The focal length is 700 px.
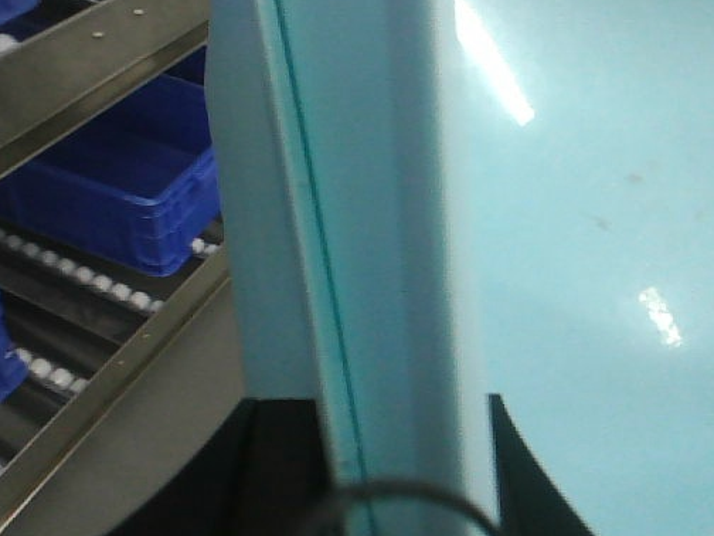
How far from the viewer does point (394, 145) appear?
8.2 cm

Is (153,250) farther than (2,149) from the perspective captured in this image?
Yes

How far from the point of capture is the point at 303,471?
3.54 inches

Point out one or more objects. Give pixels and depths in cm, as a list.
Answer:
- bin (628, 210): 19.5 cm

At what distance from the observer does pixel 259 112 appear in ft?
0.397

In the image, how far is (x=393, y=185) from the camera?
0.084m

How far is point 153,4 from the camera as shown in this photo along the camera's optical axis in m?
0.730

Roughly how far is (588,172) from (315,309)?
11.9 cm

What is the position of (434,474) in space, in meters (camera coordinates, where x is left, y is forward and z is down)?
(-0.009, 0.084, 0.024)

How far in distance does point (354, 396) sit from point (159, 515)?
2.8cm

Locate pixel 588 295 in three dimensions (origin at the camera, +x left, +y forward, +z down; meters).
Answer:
(-0.061, 0.186, 0.007)

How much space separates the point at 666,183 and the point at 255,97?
0.442 feet

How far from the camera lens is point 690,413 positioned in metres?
0.195

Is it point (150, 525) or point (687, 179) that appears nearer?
point (150, 525)

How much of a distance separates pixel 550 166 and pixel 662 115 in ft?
0.159

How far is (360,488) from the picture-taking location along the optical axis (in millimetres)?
92

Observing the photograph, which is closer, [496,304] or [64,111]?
[496,304]

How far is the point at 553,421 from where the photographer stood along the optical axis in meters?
0.182
